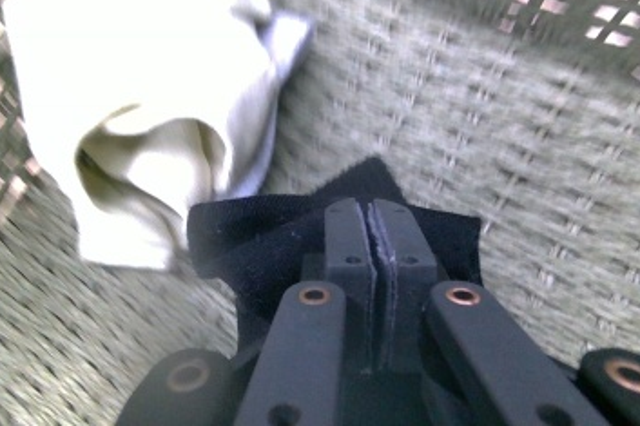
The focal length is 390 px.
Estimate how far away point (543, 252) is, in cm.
14.4
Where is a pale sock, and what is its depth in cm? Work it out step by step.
Location: (140, 127)
Edges: (26, 131), (274, 131)
Size in pixels = 274 - 26 = 248 px
Physical size ~ 8.0 cm
Distance from the camera = focal length * physical size / size in pixels = 390 * 8.0 / 248 = 12.6 cm
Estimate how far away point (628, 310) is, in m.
0.136
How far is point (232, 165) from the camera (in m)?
0.127
